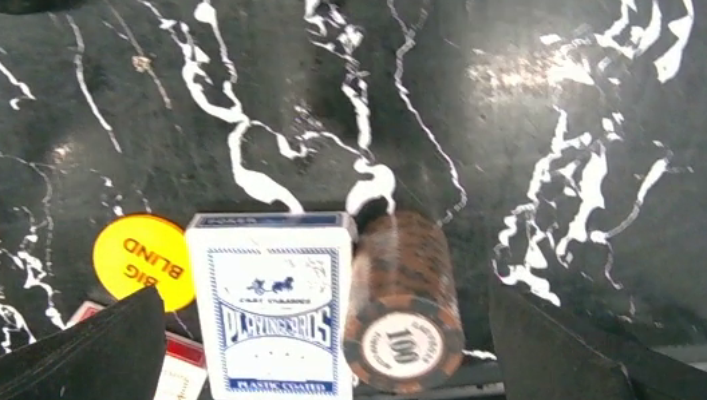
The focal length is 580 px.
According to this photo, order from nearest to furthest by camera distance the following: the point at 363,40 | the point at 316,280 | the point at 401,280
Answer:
the point at 401,280
the point at 363,40
the point at 316,280

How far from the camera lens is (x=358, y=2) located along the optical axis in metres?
0.210

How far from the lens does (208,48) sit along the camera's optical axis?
0.218m

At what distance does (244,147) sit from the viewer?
23.4 cm

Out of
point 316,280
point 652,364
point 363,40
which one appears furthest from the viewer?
point 316,280

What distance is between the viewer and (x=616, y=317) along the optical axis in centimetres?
26.3

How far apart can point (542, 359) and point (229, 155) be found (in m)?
0.159

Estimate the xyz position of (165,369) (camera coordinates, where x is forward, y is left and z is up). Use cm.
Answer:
(26.0, 8.6, -7.8)

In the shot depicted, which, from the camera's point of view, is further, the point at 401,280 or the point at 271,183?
the point at 271,183

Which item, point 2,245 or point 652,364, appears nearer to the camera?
point 652,364

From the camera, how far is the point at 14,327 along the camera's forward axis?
0.276 metres

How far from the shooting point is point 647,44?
213mm

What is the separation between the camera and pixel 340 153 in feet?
0.767

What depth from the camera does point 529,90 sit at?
0.221 m

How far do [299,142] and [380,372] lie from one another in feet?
0.310

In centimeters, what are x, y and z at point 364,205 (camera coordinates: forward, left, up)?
(24.3, -0.5, -0.2)

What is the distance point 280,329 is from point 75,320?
0.100 m

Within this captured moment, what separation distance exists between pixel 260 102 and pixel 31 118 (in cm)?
9.4

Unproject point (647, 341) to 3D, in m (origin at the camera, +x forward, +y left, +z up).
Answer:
(0.268, -0.135, -0.066)

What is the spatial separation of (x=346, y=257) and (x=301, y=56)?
79 mm

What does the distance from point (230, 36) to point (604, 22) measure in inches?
5.30

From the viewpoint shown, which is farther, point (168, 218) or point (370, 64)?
point (168, 218)

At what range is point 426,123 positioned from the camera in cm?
22.8
